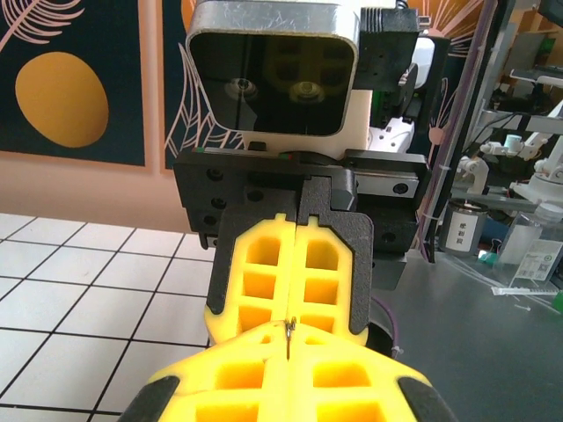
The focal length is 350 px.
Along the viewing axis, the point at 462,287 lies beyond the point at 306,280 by 53.9 cm.
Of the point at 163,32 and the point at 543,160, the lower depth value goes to the point at 163,32.
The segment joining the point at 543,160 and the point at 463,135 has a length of 71.2 cm.
